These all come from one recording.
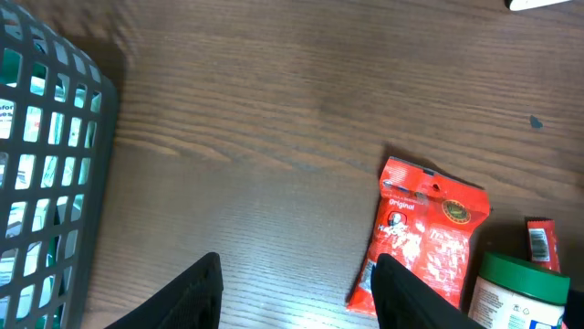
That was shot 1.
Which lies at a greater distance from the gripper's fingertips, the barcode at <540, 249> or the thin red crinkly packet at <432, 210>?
The barcode
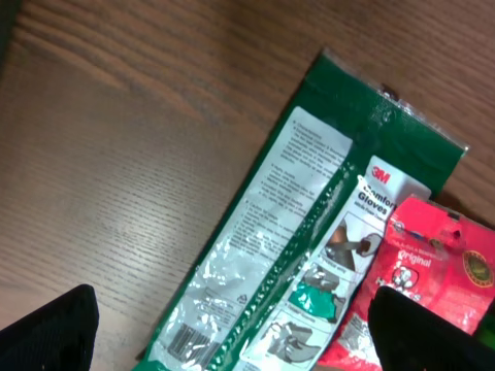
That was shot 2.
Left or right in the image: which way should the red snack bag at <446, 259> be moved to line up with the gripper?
Left
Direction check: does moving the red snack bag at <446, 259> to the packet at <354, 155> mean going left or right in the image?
Left
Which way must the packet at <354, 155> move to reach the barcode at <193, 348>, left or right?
Left
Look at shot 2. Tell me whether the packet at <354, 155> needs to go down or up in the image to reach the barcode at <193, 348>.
Down
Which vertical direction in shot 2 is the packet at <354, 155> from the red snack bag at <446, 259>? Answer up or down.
Up
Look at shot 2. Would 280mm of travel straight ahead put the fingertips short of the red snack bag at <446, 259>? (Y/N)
N
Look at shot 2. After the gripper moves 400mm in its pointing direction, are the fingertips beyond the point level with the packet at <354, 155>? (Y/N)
Y
